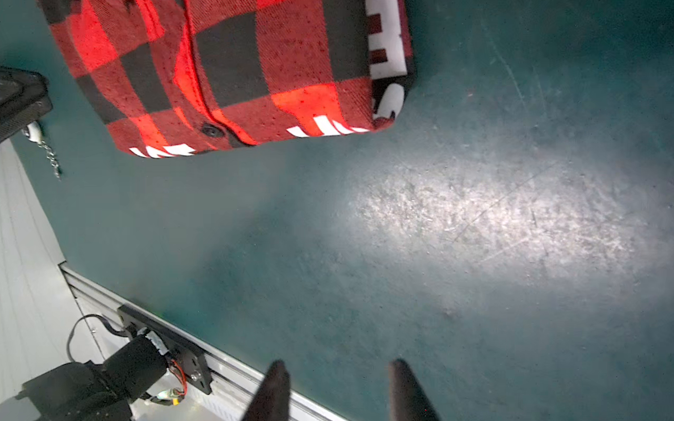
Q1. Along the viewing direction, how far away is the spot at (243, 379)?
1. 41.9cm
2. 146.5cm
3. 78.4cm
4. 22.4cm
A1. 1

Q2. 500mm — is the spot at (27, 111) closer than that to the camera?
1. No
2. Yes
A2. 2

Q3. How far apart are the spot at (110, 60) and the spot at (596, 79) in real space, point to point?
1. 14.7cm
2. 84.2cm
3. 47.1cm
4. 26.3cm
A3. 4

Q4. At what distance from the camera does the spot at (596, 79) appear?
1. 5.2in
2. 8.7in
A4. 1

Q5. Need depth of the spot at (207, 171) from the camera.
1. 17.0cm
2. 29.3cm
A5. 2

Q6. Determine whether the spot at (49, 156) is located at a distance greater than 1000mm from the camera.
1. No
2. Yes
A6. 1

